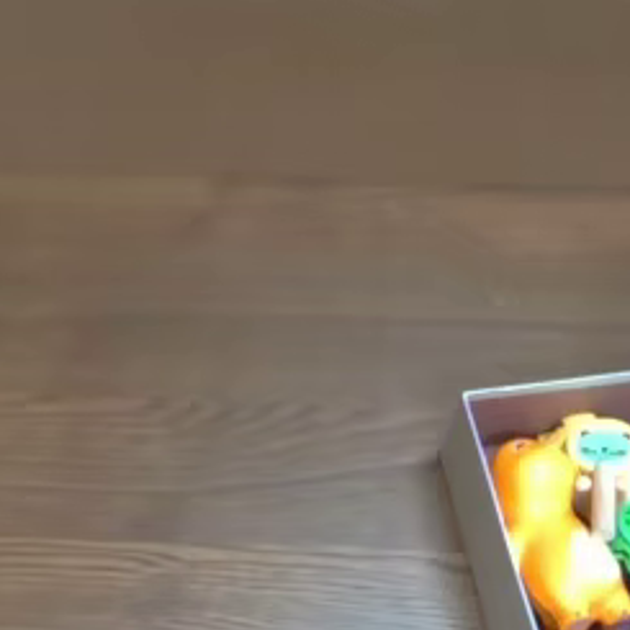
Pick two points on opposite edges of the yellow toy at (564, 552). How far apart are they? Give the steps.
True size ≈ 12.8 cm
Endpoints: (524, 441), (590, 622)
Size in pixels = sqrt((590 - 524)^2 + (622 - 441)^2) = 193 px
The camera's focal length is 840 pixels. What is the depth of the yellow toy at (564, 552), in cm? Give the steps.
Depth = focal length * true size / size in pixels = 840 * 12.8 / 193 = 55.7 cm
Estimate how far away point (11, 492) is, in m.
0.628
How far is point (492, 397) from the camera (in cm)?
58.3
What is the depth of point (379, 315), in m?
0.727
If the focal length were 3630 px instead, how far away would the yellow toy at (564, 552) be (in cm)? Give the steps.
Depth = focal length * true size / size in pixels = 3630 * 12.8 / 193 = 240.7 cm
